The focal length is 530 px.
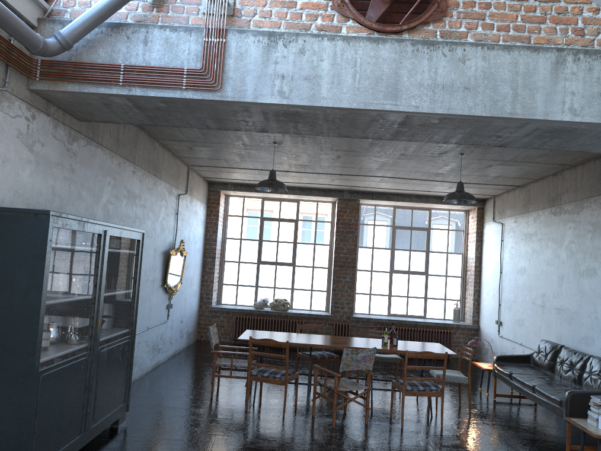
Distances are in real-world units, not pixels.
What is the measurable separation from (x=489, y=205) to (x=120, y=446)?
9920 mm

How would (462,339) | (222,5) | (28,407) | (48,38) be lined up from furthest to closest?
(462,339)
(222,5)
(48,38)
(28,407)

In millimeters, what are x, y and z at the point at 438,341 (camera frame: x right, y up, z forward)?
(3297, -2760, 12509)

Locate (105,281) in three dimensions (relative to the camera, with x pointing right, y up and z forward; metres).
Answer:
(-2.02, -0.58, 5.45)

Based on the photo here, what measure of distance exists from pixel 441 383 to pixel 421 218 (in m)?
5.13

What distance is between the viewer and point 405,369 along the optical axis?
680 centimetres

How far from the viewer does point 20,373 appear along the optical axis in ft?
13.3

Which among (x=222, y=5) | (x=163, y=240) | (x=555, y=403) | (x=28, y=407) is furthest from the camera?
(x=163, y=240)

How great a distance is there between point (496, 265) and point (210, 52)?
9075 mm

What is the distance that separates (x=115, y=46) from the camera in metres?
4.79

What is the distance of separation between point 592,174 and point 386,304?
22.0 ft

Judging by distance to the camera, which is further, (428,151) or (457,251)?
(457,251)

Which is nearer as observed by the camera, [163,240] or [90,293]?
[90,293]

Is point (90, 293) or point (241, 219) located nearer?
point (90, 293)

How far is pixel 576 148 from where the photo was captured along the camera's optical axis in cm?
557

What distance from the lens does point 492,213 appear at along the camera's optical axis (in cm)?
1227

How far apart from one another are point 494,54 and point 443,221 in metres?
9.34

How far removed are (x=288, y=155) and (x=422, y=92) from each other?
4.75 m

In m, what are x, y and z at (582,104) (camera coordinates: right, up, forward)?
(2.51, 1.08, 4.66)

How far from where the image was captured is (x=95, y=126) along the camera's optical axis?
6.28 meters

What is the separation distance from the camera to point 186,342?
11.8 metres

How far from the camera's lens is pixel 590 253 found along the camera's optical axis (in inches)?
308

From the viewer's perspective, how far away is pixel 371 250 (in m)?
14.3
